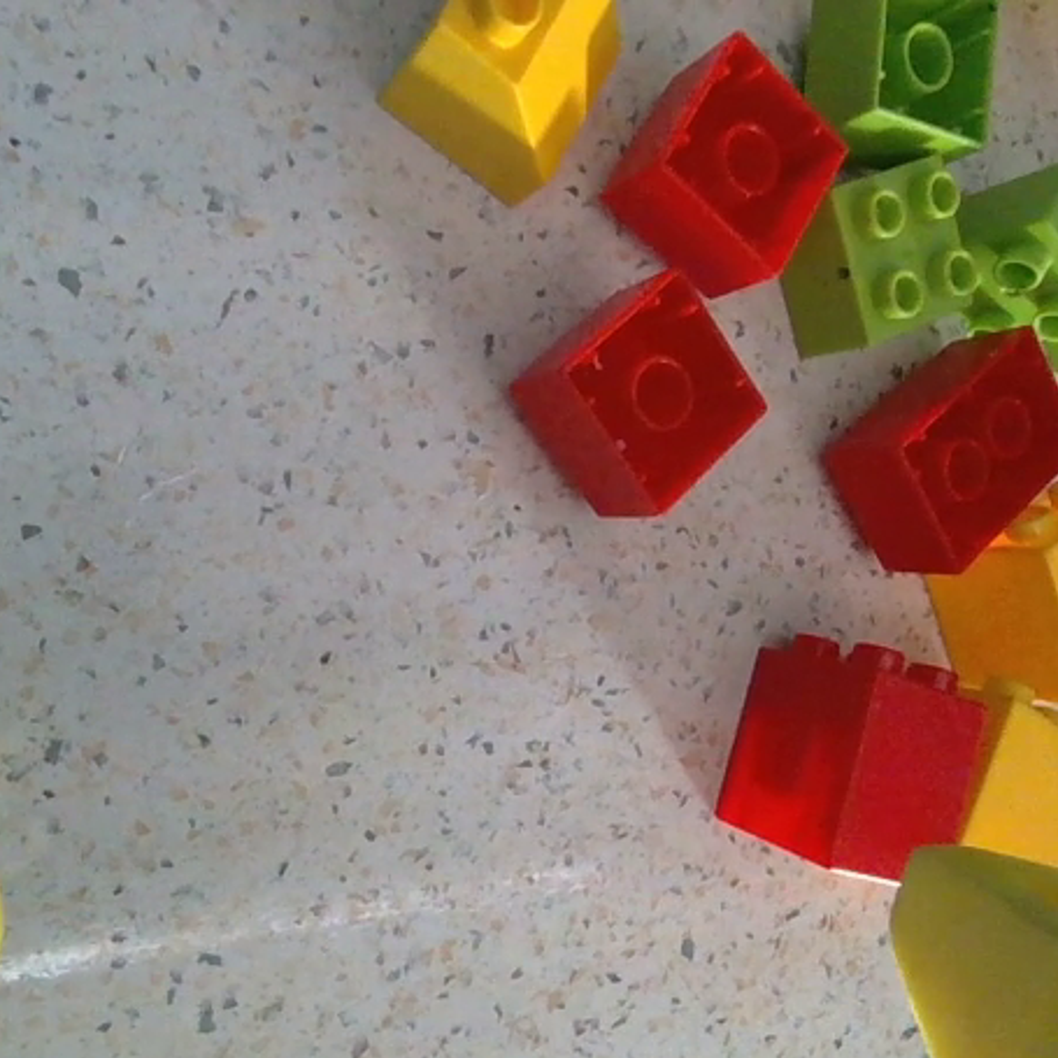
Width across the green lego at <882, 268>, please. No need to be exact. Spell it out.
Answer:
four centimetres
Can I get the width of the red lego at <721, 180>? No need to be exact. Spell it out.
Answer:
four centimetres
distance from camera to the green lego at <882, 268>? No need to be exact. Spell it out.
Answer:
eighteen centimetres
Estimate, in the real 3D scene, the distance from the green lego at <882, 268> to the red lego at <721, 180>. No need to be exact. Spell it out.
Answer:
four centimetres
